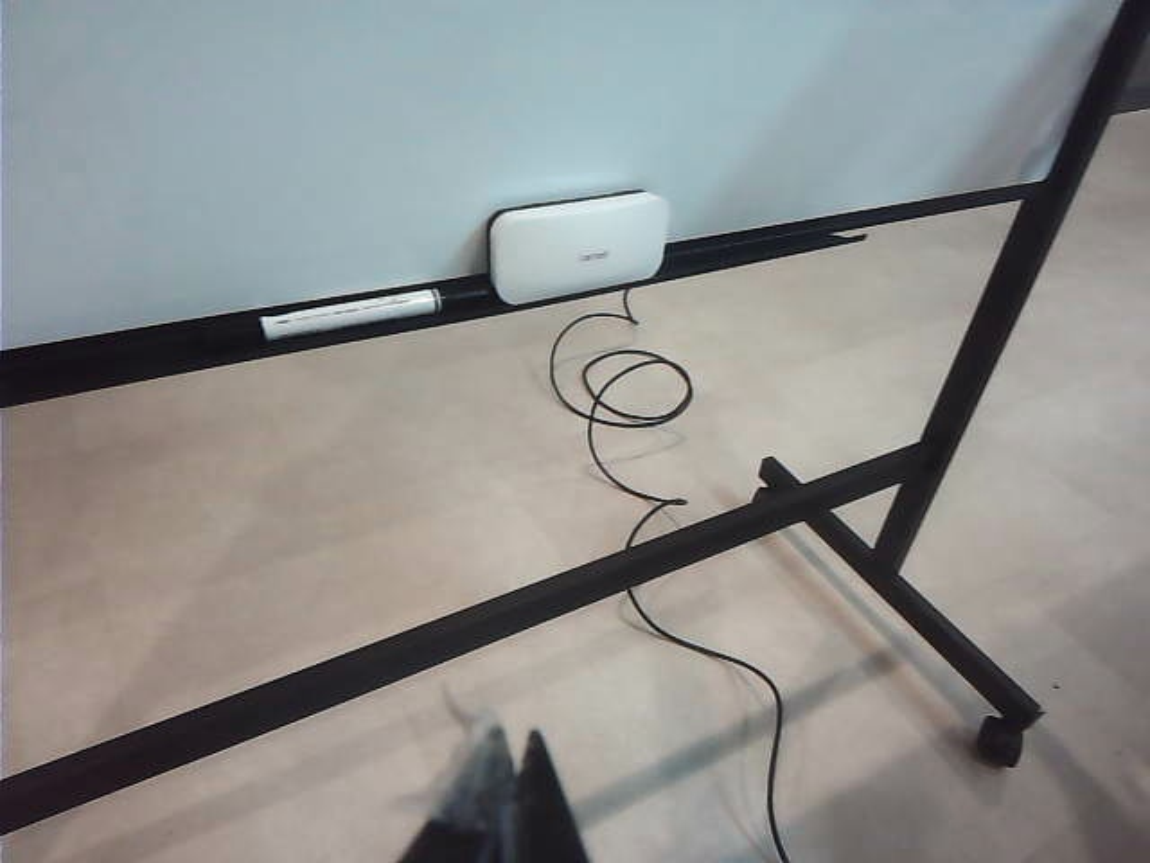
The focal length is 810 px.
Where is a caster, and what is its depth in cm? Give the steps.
Position in the image: (999, 741)
Endpoints: (993, 765), (1007, 722)
Size in pixels = √((1007 − 993)² + (765 − 722)²) = 45 px
Real size ≈ 6.0 cm
Distance = focal length × real size / size in pixels = 810 × 6.0 / 45 = 108.0 cm
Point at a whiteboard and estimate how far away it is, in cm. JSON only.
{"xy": [212, 157], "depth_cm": 42.5}
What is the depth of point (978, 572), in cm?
132.9
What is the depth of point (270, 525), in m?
1.287
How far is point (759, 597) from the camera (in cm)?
124.3
